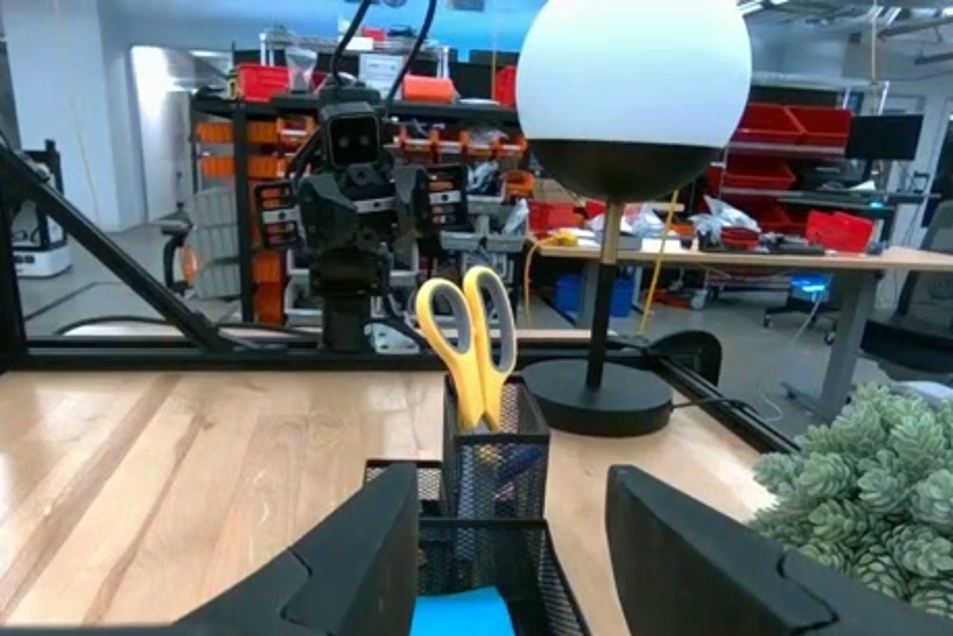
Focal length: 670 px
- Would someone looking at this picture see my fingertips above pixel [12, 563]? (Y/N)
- Y.
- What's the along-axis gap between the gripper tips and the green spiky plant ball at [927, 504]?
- 5 in ahead.
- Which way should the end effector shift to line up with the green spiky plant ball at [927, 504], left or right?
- The answer is right.
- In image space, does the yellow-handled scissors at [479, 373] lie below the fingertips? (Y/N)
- N.
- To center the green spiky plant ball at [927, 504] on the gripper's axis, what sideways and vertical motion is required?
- It's 7 in right and 3 in down in the gripper's frame.
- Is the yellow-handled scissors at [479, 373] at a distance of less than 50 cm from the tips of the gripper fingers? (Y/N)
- Y
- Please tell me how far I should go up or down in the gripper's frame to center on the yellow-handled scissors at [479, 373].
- Move the gripper 3 in down.
